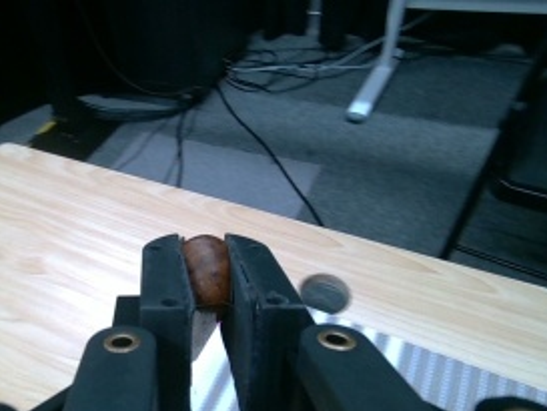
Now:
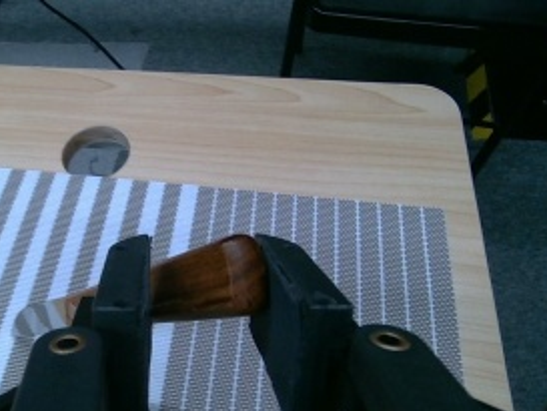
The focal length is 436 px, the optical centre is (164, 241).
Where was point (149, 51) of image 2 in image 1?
[320, 172]
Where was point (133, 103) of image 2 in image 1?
[355, 262]
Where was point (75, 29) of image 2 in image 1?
[257, 141]
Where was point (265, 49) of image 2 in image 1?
[435, 191]
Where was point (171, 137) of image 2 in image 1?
[384, 296]
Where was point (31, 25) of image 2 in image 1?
[220, 131]
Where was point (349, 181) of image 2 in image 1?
[535, 371]
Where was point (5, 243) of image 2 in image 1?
hidden
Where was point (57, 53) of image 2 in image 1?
[237, 159]
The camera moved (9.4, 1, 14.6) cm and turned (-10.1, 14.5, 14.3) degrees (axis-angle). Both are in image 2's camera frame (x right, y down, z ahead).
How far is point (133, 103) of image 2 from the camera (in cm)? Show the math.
In image 1: (355, 262)
Lens distortion: small
Without the rotation = (355, 262) rotated by (10.1, -14.5, -14.3) degrees = (227, 154)
Parallax in x = 227 - 133 = 94 px
Pixels from centre = 227 - 164 = 63 px
Depth = (focal length * move right - pixels from centre * move ahead) / parallax = (436 * 9.4 - 63 * 14.6) / 94 = (4098.4 - 919.8) / 94 = 3178.6 / 94 = 33.8 cm
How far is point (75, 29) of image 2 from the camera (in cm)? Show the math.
In image 1: (257, 141)
Lens distortion: small
Without the rotation = (257, 141) rotated by (10.1, -14.5, -14.3) degrees = (110, 51)
Parallax in x = 110 - 75 = 35 px
Pixels from centre = 110 - 164 = -54 px
Depth = (focal length * move right - pixels from centre * move ahead) / parallax = (436 * 9.4 - (-54) * 14.6) / 35 = (4098.4 - (-788.4)) / 35 = 4886.8 / 35 = 139.6 cm
